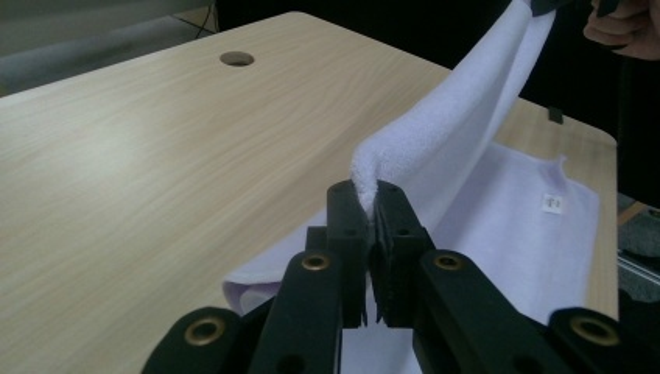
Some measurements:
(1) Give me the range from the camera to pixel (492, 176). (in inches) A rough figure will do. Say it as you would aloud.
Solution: Fifteen inches.
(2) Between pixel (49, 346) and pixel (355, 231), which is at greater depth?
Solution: Pixel (49, 346).
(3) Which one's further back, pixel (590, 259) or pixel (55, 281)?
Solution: Pixel (590, 259).
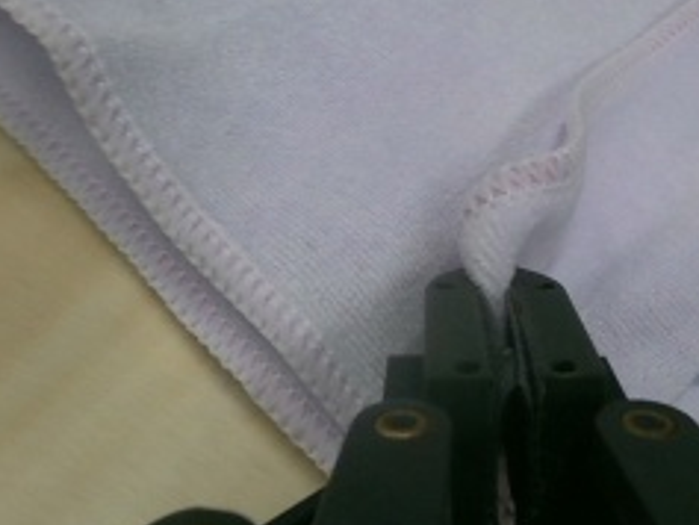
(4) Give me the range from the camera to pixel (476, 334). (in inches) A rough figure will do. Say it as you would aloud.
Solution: Three inches.
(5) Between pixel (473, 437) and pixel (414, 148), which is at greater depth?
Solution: Pixel (414, 148).
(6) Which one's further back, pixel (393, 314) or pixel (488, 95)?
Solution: Pixel (488, 95).
